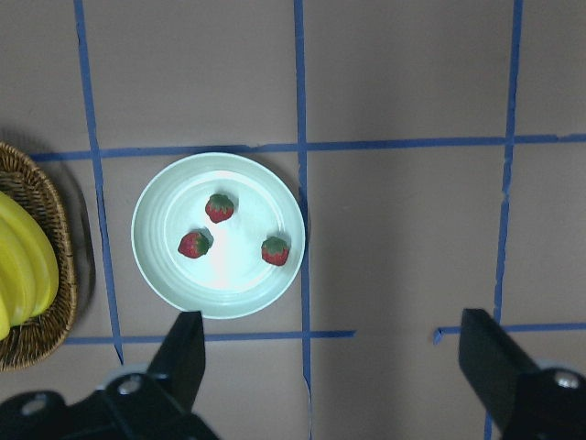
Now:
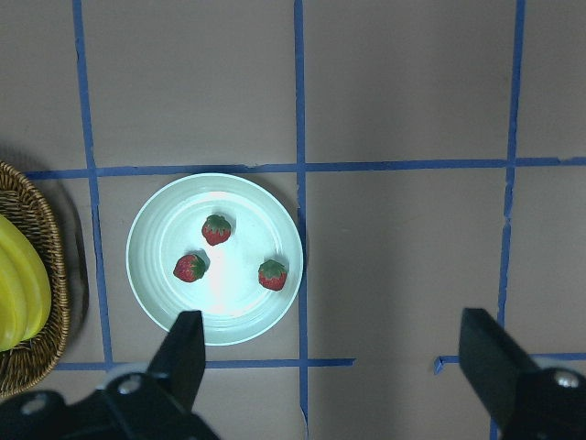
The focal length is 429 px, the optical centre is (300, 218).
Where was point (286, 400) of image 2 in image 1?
[288, 371]
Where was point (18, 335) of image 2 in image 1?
[28, 312]
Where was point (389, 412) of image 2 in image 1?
[388, 381]
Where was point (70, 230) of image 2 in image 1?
[76, 209]
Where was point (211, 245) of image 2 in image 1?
[215, 222]
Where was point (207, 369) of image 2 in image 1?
[212, 344]
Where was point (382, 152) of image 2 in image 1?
[382, 130]
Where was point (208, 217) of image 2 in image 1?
[211, 196]
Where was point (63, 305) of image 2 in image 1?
[71, 282]
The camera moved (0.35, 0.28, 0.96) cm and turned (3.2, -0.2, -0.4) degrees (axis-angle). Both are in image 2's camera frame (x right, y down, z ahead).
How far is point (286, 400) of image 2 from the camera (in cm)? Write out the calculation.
Match in image 1: (288, 371)
Lens distortion: small
With the camera's turn undone = (288, 371) rotated by (-3.2, 0.2, 0.4) degrees = (288, 398)
Parallax in x = 288 - 286 = 2 px, too small to triangulate
Depth: about 53.4 cm
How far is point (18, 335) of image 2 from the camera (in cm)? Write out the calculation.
Match in image 1: (28, 312)
Lens distortion: small
With the camera's turn undone = (28, 312) rotated by (-3.2, 0.2, 0.4) degrees = (26, 335)
Parallax in x = 26 - 18 = 8 px, too small to triangulate
Depth: about 45.4 cm
